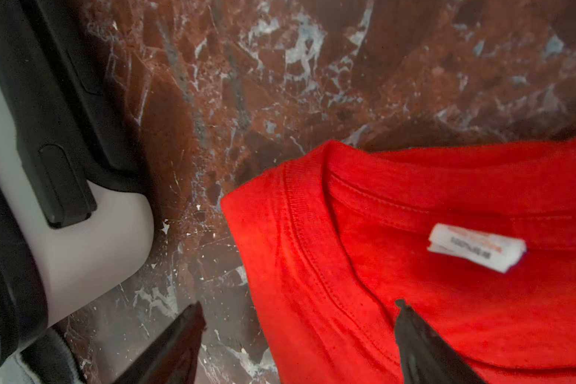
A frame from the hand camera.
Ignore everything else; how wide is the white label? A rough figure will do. 12 mm wide.
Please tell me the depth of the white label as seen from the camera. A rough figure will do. Roughly 98 mm.
